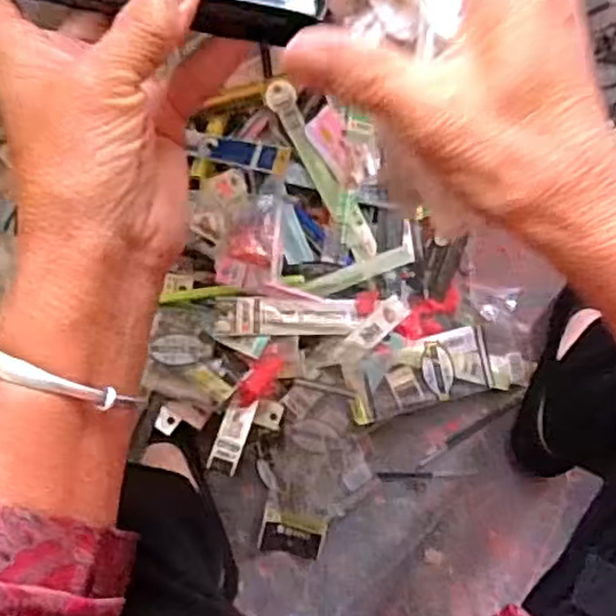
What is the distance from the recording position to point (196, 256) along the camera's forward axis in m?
0.719

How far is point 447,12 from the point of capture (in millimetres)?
247

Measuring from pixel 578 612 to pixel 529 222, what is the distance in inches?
9.06

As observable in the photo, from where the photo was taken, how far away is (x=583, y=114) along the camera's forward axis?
0.227m

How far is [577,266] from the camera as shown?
0.787 ft

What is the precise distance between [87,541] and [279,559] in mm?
494

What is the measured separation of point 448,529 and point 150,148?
1.922 feet

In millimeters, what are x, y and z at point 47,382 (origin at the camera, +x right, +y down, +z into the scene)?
(-89, 27, 257)

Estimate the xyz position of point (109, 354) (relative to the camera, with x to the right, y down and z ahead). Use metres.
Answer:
(-0.070, 0.018, 0.264)

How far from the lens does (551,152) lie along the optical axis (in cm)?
22.7

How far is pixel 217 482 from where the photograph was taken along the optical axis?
2.360 feet

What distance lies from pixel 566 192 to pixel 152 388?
534mm

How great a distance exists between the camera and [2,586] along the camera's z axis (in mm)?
243

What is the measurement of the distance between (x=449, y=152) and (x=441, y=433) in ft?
1.764

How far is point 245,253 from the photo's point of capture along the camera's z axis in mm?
695

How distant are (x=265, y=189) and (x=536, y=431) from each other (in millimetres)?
349

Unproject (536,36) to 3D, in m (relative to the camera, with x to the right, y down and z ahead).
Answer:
(0.070, -0.081, 0.227)

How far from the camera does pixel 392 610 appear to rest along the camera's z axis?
0.718 meters
